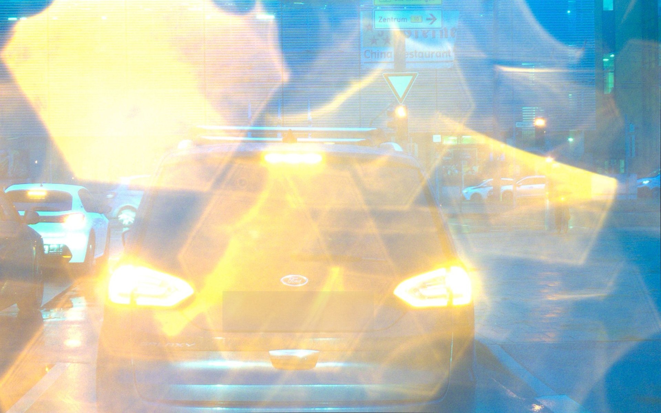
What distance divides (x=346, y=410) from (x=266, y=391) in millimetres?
353

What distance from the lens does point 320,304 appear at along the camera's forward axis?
16.7 feet

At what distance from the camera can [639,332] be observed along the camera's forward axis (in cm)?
1129

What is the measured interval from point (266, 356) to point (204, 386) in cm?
30

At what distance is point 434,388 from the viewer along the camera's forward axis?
5.13m

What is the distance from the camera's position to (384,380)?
16.8 feet

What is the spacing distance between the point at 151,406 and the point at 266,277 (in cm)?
74

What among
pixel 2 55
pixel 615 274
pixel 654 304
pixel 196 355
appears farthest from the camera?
pixel 2 55

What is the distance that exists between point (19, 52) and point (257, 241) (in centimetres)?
2252

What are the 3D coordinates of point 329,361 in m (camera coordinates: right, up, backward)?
(0.01, -0.69, -5.10)

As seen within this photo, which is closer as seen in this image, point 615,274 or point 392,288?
point 392,288

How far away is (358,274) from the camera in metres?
5.18

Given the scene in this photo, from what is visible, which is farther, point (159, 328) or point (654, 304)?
point (654, 304)

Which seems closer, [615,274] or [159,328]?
[159,328]

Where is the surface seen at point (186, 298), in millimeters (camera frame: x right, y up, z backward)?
(-618, -419, -5148)

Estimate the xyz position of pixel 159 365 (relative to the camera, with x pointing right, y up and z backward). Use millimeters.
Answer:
(-728, -703, -5106)

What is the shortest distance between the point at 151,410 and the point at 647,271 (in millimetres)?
12940

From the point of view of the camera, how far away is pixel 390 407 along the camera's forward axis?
5097 mm

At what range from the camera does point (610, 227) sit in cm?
2702

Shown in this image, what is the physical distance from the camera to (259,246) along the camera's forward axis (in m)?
5.12

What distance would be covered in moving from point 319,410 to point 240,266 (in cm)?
70

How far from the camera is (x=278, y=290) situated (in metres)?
5.12

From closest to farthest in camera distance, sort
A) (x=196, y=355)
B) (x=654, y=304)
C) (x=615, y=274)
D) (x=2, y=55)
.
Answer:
(x=196, y=355) → (x=654, y=304) → (x=615, y=274) → (x=2, y=55)
